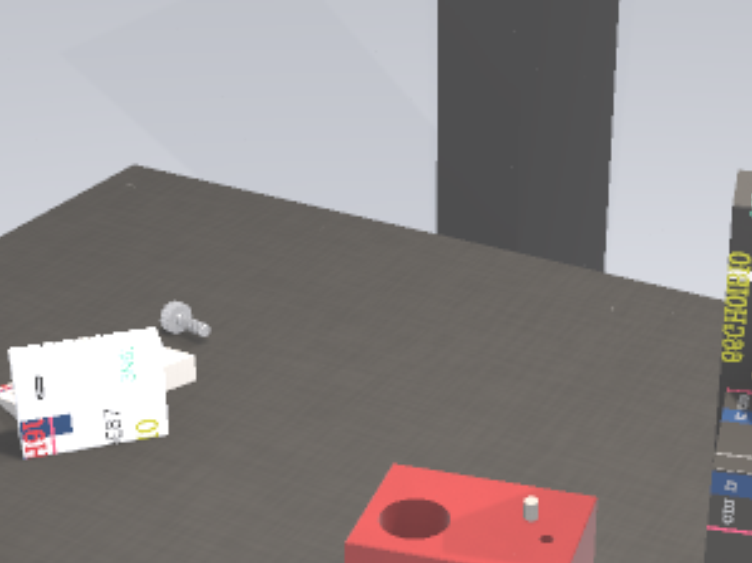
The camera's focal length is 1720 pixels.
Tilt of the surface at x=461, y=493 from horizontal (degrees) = 0°
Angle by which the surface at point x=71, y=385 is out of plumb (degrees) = 0°
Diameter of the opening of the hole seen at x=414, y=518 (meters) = 0.022 meters
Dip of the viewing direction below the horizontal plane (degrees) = 26°
